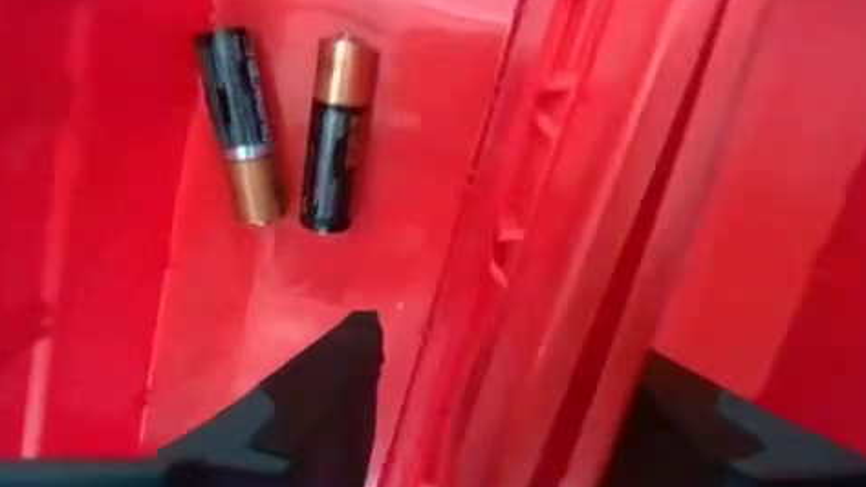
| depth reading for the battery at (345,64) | 137 mm |
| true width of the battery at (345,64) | 13 mm |
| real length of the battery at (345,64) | 46 mm |
